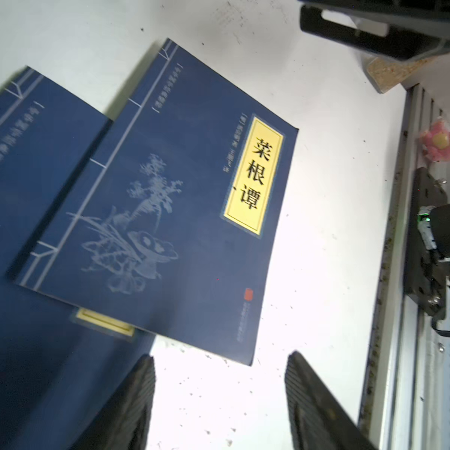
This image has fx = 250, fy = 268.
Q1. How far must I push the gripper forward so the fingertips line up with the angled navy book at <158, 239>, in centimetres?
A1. Estimated 6.4 centimeters.

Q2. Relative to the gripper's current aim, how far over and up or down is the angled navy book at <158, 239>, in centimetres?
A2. You'd go 3.6 centimeters left and 1.2 centimeters up.

